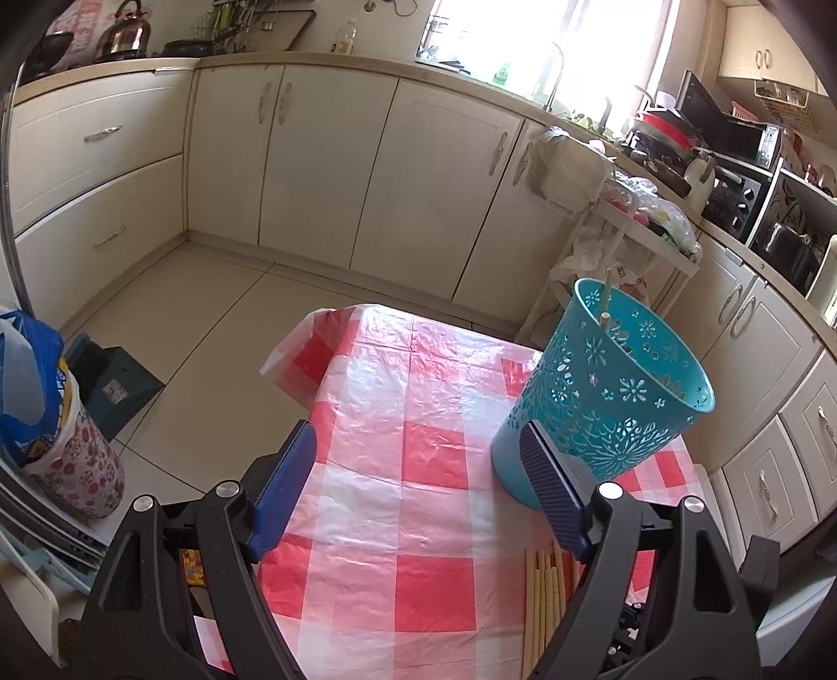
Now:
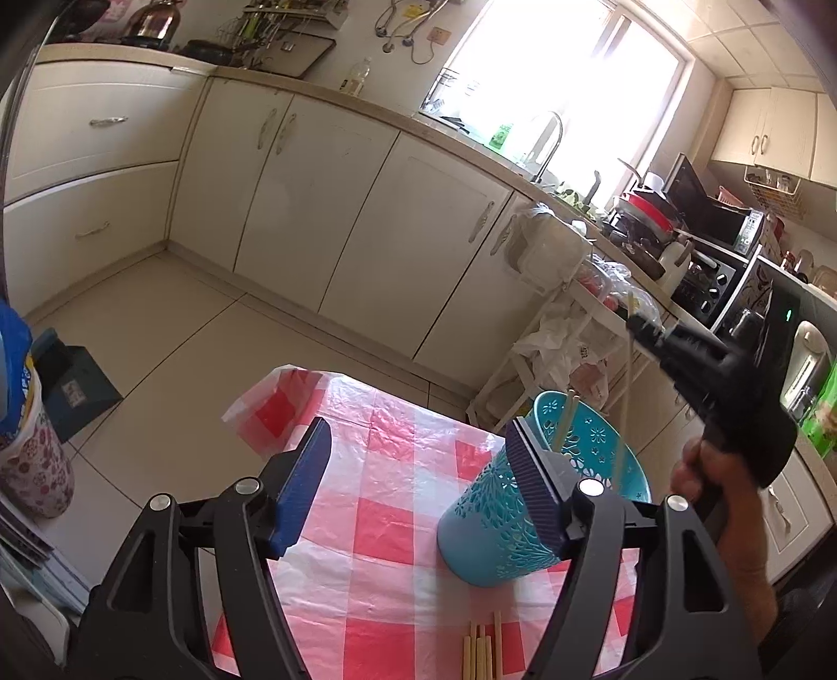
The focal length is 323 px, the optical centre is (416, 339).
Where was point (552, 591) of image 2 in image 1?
hidden
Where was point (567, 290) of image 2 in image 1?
[596, 210]
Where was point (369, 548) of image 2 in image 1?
[418, 474]
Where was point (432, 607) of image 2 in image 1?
[491, 536]
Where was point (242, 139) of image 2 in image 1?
[243, 118]
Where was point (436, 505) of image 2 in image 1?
[487, 424]
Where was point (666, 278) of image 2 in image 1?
[693, 195]
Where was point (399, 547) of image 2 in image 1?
[451, 471]
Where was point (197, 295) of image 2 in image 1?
[226, 274]
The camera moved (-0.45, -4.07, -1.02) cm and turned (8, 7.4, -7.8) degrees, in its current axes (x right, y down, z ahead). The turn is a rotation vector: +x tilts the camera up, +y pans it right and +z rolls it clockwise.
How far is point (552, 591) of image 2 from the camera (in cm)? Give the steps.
In image 1: hidden, so can't triangulate
Depth by eye ≈ 24.7 cm
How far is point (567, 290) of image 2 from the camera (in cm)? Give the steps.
In image 1: (596, 210)
Lens distortion: too large to triangulate
Depth by eye ≈ 82.3 cm
